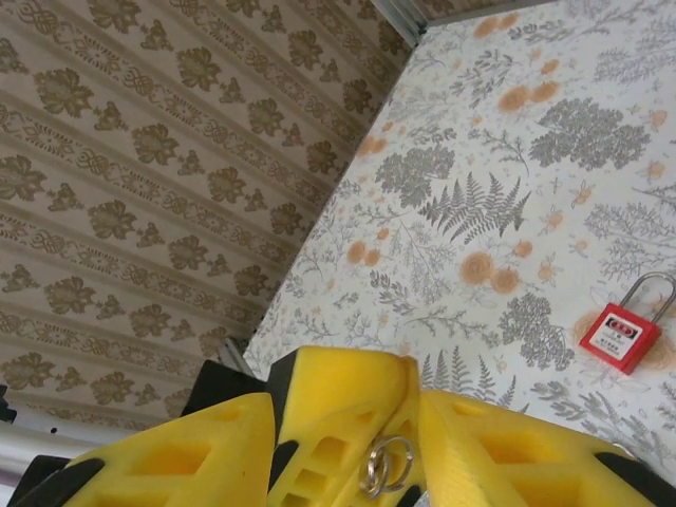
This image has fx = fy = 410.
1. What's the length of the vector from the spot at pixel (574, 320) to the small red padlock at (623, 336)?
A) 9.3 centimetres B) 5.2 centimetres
B) 5.2 centimetres
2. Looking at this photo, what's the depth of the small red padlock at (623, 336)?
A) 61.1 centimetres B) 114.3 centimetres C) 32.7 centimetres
C) 32.7 centimetres
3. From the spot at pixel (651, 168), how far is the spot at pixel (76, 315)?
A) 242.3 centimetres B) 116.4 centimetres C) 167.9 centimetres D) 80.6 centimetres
D) 80.6 centimetres
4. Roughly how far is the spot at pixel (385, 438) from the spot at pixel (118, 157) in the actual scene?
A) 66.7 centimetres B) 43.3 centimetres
A) 66.7 centimetres
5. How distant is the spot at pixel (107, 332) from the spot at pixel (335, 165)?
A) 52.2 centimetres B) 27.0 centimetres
A) 52.2 centimetres
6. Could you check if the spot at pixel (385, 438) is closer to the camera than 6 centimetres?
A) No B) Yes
A) No
